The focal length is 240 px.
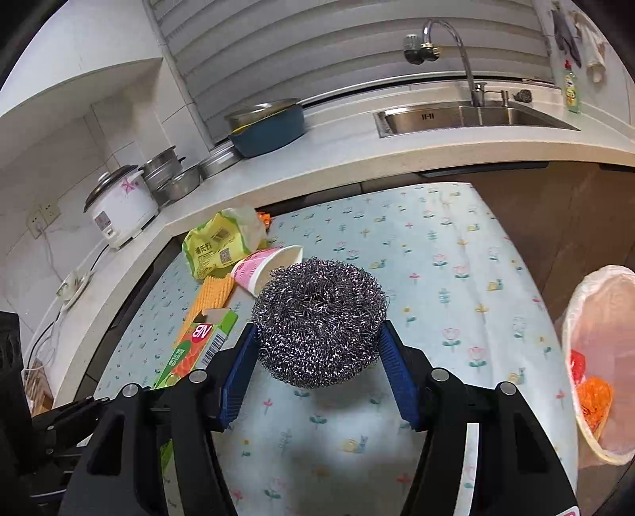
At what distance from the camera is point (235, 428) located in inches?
7.31

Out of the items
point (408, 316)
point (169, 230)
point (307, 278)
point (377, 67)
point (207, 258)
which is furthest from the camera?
point (377, 67)

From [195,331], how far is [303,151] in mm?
530

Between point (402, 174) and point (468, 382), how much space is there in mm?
350

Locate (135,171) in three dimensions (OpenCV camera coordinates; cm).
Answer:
(-61.9, -32.2, 61.2)

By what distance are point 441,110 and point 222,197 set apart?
0.767 m

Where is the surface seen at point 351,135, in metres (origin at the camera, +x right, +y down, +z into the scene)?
(0.080, -0.328, 0.550)

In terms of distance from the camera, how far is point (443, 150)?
13.45 inches

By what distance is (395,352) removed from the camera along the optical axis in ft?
0.298

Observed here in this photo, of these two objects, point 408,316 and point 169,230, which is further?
point 169,230

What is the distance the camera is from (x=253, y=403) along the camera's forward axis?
202 mm

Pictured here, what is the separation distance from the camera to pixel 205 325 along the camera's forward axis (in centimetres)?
16.8

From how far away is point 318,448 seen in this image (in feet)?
0.505

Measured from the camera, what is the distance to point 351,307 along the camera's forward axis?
112 mm

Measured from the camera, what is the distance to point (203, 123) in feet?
3.042

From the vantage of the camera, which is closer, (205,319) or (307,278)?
(307,278)

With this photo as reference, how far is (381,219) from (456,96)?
774mm
